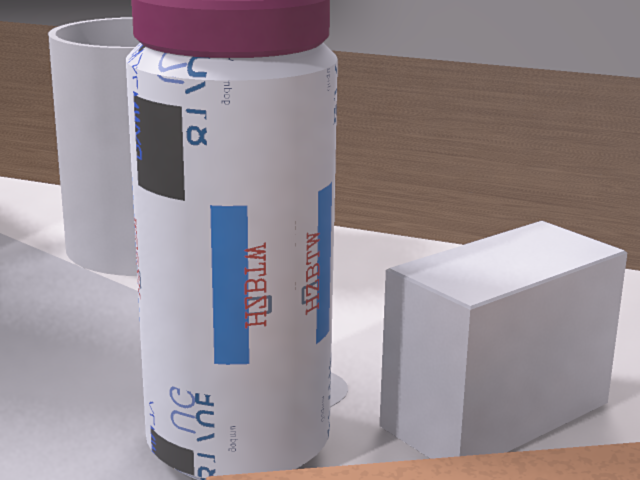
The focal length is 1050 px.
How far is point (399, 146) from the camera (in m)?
3.512
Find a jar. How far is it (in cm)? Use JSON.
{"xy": [234, 229], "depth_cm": 29.1}
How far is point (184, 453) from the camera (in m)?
0.321
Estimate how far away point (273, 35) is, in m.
0.277
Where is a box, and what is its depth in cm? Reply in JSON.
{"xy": [499, 340], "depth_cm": 32.7}
